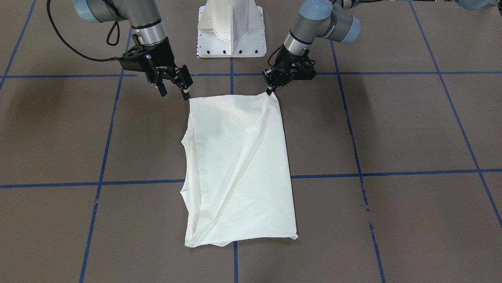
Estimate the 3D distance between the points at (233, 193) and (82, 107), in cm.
59.5
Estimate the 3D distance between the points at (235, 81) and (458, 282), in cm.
90.8
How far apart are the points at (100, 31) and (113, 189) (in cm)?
65.2
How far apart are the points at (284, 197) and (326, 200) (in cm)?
13.5
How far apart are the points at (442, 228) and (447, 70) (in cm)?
63.3
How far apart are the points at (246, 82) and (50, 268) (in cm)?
79.8
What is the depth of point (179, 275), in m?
0.72
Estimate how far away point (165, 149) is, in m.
0.87
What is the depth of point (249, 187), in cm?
81.3
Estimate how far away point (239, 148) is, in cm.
86.9
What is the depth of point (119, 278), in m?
0.71
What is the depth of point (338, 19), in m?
0.74
